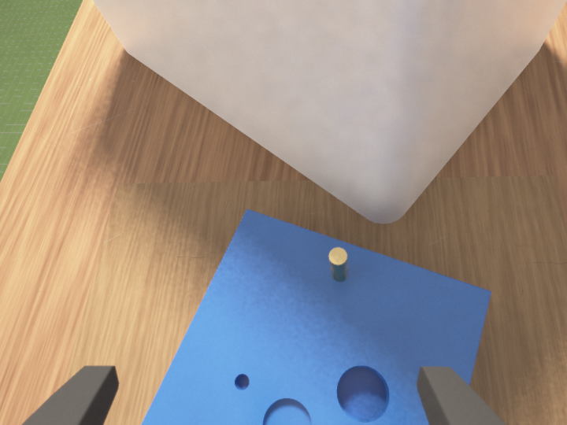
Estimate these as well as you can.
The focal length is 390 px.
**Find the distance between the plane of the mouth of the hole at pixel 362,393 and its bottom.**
0.6 inches

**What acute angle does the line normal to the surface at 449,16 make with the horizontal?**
0 degrees

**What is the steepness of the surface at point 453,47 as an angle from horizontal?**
90 degrees

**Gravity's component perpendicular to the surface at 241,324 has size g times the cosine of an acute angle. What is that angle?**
0 degrees

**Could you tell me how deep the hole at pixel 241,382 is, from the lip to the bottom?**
0.3 inches

